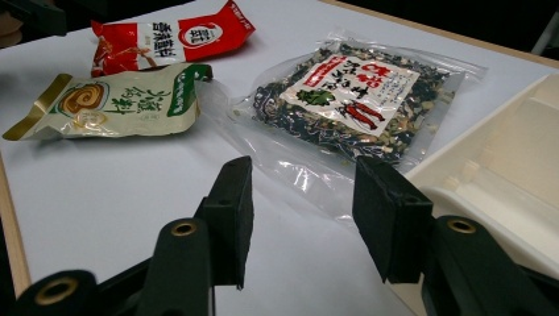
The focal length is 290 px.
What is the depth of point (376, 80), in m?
0.29
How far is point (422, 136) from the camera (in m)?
0.23
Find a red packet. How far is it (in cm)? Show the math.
Position in the image: (139, 46)
Edges: (96, 48), (251, 25)
Span in pixels = √((251 − 96)² + (48 − 25)²) = 157 px
Physical span ≈ 20.5 cm
Depth = focal length × physical span / span in pixels = 290 × 20.5 / 157 = 37.9 cm
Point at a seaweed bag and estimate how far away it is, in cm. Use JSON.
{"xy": [352, 102], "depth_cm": 26.3}
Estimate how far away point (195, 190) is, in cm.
21.7
